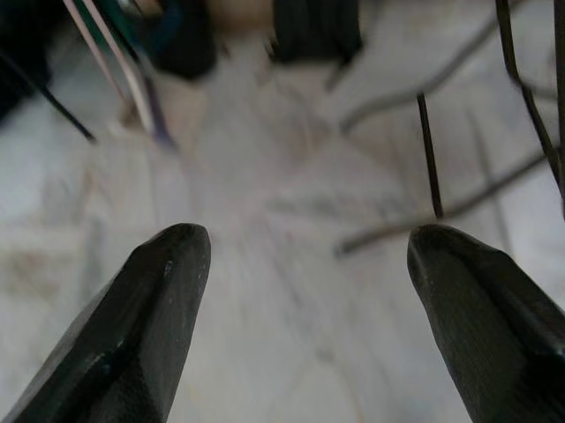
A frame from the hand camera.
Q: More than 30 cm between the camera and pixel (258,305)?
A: Yes.
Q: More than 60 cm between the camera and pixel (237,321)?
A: Yes.
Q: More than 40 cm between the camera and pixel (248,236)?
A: Yes.
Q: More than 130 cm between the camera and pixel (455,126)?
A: No.
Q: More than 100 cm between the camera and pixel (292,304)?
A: No.
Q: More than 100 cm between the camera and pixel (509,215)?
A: No.
